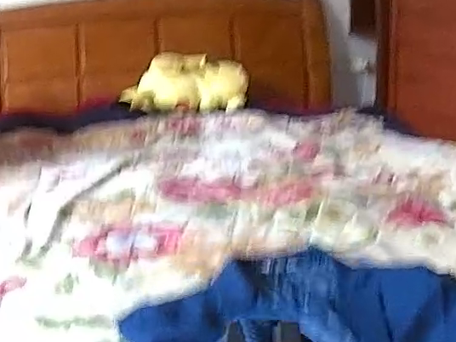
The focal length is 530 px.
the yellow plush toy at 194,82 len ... 1.3 ft.
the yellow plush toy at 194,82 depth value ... 6.0 ft.
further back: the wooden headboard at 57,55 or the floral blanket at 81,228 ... The wooden headboard.
